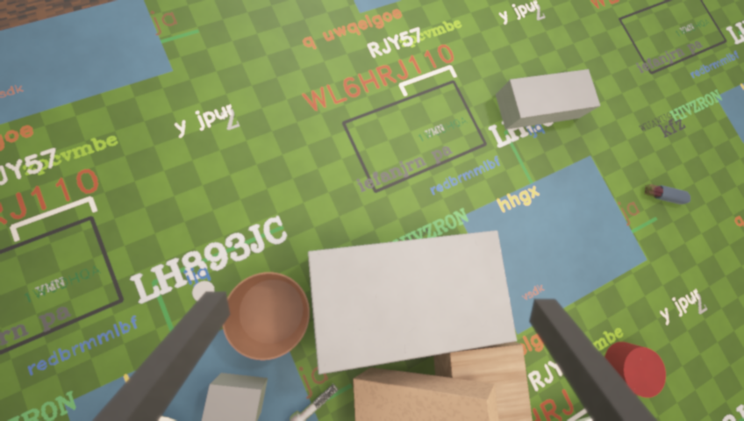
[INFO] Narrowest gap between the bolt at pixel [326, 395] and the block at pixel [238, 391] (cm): 2.7
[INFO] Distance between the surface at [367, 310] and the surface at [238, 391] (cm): 13.0
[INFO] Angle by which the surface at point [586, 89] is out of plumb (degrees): 90
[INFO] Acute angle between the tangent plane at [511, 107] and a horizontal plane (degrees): 90
